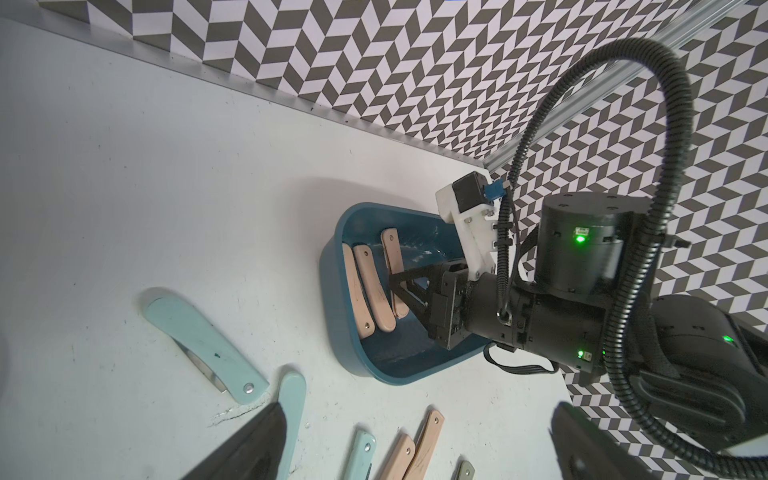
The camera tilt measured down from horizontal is 44°.
